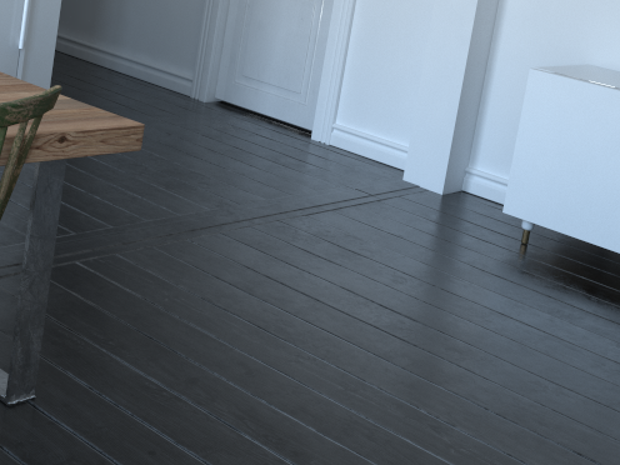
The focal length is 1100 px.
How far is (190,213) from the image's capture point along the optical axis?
171 inches

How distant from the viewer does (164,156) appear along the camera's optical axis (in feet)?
16.6

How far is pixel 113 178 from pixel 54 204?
2.03 meters

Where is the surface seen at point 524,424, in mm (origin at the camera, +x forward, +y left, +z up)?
(3126, -564, -495)

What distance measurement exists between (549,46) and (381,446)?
2726 mm

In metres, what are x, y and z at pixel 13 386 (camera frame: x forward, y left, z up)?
(2.68, 0.71, -0.36)

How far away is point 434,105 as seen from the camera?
17.1ft

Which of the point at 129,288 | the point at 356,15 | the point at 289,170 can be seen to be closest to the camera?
the point at 129,288

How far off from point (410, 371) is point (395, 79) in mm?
2543

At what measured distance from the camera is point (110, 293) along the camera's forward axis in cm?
345

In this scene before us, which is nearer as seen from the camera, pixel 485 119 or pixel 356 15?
pixel 485 119

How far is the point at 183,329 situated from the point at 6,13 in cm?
206

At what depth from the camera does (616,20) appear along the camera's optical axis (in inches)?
190

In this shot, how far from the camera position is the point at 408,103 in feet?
18.2

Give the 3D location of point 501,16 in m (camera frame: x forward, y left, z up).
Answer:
(5.16, -0.90, 1.00)

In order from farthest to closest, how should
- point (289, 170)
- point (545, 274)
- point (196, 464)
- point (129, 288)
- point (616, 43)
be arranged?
1. point (289, 170)
2. point (616, 43)
3. point (545, 274)
4. point (129, 288)
5. point (196, 464)

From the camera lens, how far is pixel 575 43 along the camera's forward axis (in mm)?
4958

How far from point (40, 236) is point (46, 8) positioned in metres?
2.61

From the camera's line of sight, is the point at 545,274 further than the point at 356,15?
No

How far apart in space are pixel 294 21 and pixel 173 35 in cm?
90

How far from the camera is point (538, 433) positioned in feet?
10.1

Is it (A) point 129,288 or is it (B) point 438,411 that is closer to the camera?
(B) point 438,411

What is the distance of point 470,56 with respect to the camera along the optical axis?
5.10 m
